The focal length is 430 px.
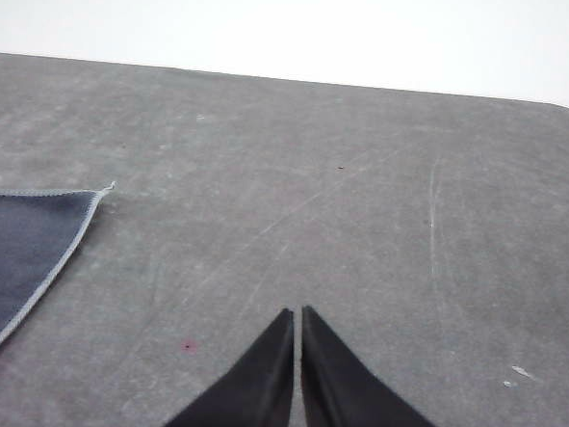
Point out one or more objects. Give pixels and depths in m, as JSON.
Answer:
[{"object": "clothes", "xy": [24, 253], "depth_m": 0.307}]

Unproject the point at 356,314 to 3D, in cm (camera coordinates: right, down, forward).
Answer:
(4.7, 6.5, 27.9)

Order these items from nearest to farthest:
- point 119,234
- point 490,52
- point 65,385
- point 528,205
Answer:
point 65,385, point 119,234, point 528,205, point 490,52

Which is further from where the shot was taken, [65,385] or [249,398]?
[65,385]

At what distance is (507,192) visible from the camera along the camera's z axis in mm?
431

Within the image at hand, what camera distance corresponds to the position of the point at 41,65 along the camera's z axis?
26.34 inches

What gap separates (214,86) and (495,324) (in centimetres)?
50.8

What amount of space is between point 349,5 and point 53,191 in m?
0.496

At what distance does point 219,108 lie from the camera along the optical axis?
1.872 ft

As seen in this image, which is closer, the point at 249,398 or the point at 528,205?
the point at 249,398

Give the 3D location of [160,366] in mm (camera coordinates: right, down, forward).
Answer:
(-68, 83, 239)

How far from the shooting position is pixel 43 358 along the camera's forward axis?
0.788ft

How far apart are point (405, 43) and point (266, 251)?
485 millimetres

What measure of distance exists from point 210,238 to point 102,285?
8.3cm

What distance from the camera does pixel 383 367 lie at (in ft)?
0.808

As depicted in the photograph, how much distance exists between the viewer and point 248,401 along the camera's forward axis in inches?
3.04

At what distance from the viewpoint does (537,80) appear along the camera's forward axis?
676 mm

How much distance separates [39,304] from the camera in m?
0.273
